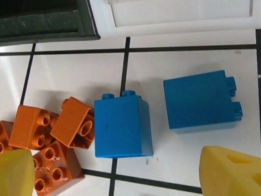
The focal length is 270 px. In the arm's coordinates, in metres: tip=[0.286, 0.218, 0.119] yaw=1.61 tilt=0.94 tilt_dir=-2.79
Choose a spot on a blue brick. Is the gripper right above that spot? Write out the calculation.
Blue brick: pixel (123, 125)
Going straight down, the gripper lands at: (175, 171)
Error right in the image ≈ -0.024 m
Error up in the image ≈ 0.028 m
Image right, in the arm's axes = (cos(yaw), sin(yaw)) = (cos(1.61), sin(1.61)) = (-0.039, 0.999)
Image up, in the arm's axes = (-sin(yaw), cos(yaw)) = (-0.999, -0.039)
Move = error right × image right + error up × image up = -0.024 × (-0.039, 0.999) + 0.028 × (-0.999, -0.039) = (-0.027, -0.025) m
Goal = tip + move = (0.286, 0.218) + (-0.027, -0.025) = (0.259, 0.193) m
Length of the move = √((-0.027)² + (-0.025)²) = 0.037 m
Lined up (within 0.02 m)? 0.037 ≥ 0.02, so no
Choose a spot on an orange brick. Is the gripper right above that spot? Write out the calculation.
Orange brick: pixel (72, 122)
Going straight down, the gripper lands at: (175, 171)
Error right in the image ≈ -0.063 m
Error up in the image ≈ 0.033 m
Image right, in the arm's axes = (cos(yaw), sin(yaw)) = (cos(1.61), sin(1.61)) = (-0.039, 0.999)
Image up, in the arm's axes = (-sin(yaw), cos(yaw)) = (-0.999, -0.039)
Move = error right × image right + error up × image up = -0.063 × (-0.039, 0.999) + 0.033 × (-0.999, -0.039) = (-0.031, -0.064) m
Goal = tip + move = (0.286, 0.218) + (-0.031, -0.064) = (0.255, 0.154) m
Length of the move = √((-0.031)² + (-0.064)²) = 0.071 m
Lined up (within 0.02 m)? 0.071 ≥ 0.02, so no
